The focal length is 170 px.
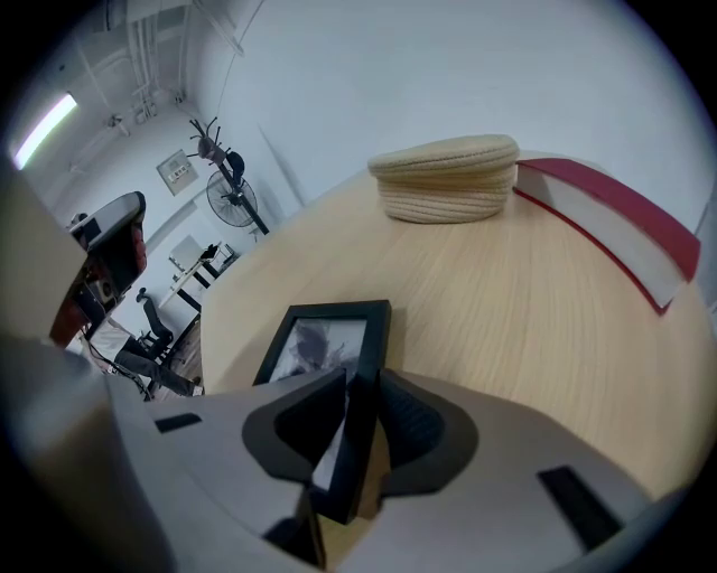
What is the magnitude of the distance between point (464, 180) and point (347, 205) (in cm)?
31.7

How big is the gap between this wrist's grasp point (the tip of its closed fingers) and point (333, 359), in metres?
0.020

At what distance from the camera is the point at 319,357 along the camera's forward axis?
0.125 metres

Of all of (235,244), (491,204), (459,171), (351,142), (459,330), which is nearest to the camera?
(459,330)

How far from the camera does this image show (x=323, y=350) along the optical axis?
0.418 ft

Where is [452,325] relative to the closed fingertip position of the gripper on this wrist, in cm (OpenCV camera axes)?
(7.7, -2.2, 1.2)

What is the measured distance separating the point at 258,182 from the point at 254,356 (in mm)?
2382

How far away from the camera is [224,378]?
160 mm

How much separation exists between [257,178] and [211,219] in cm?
106.5

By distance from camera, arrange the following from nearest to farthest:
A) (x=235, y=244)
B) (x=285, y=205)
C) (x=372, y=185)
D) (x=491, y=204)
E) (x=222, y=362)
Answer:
(x=491, y=204) < (x=222, y=362) < (x=372, y=185) < (x=285, y=205) < (x=235, y=244)

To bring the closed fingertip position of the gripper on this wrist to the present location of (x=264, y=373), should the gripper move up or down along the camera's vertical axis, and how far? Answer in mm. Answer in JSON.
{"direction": "down", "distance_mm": 24}

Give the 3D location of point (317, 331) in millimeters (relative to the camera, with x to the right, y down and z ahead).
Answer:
(-37, 40, 138)

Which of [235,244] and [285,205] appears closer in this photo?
[285,205]

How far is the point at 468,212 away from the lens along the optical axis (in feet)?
0.579

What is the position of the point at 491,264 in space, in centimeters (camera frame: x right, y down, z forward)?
(12.6, -2.0, 13.9)

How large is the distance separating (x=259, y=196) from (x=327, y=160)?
1.646m

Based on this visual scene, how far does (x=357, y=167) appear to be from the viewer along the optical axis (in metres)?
0.889

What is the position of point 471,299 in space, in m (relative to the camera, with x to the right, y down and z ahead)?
(0.092, 0.012, 0.126)

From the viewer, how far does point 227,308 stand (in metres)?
0.280

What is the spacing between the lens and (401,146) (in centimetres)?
65.3

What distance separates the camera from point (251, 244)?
2438mm

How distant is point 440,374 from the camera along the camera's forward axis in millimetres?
99

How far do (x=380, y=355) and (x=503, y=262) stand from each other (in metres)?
0.146

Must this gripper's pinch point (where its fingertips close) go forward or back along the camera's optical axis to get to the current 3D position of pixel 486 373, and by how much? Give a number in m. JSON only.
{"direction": "back", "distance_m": 0.020}

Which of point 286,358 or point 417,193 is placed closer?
point 286,358

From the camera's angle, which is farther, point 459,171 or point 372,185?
point 372,185
